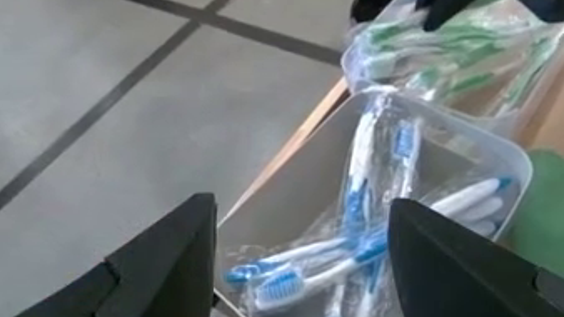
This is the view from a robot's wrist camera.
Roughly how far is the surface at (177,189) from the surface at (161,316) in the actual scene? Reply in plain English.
My estimate is 1.61 m.

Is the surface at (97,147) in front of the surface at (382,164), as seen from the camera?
Nope

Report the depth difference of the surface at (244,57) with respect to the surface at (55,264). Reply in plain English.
By about 0.48 m.

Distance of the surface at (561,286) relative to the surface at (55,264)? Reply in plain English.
That's roughly 1.65 m.

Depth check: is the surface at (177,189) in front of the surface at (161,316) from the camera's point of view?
Nope

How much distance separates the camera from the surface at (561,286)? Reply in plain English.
About 0.07 m from the camera.

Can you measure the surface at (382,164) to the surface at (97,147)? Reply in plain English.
About 1.62 m apart.

